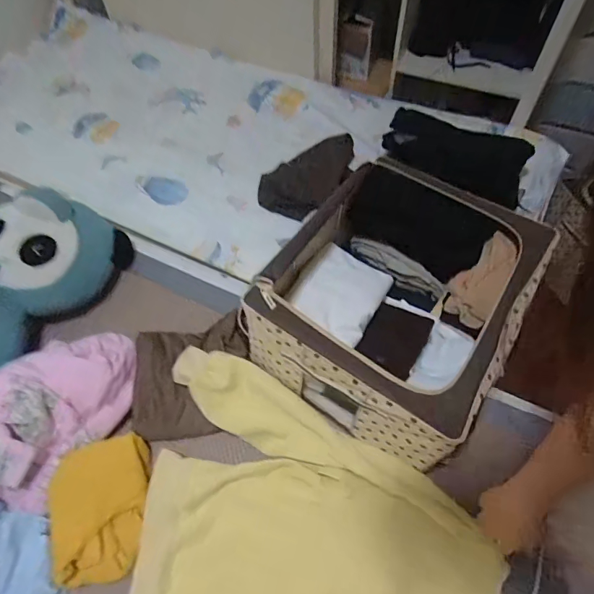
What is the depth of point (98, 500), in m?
0.689
